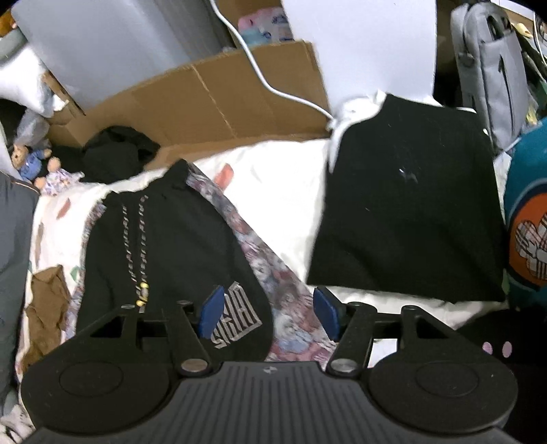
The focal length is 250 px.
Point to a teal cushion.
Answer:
(527, 239)

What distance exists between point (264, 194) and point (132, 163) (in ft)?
1.469

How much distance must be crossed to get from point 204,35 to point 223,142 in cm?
35.0

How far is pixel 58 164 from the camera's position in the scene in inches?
28.18

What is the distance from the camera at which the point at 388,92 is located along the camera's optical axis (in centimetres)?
36.7

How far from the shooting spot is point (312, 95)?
0.410 m

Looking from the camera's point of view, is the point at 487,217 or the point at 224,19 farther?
the point at 224,19

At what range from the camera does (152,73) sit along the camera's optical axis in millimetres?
495

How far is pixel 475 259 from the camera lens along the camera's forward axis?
0.227m

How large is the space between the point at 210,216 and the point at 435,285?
374 millimetres

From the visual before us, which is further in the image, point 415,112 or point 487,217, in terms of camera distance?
point 415,112

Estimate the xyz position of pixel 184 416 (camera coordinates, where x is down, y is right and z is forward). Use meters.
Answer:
(0.037, -0.017, 0.038)

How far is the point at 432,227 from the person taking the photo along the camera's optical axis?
257 mm

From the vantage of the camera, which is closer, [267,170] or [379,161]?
[379,161]

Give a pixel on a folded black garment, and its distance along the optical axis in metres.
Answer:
(410, 218), 0.273 metres

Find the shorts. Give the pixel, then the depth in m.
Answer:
(170, 239), 0.448 m

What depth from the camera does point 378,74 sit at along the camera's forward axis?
342mm

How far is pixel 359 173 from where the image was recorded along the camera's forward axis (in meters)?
0.334

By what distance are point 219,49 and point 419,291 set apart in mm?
801

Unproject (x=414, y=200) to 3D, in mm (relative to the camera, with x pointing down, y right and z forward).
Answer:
(-37, 174, 275)
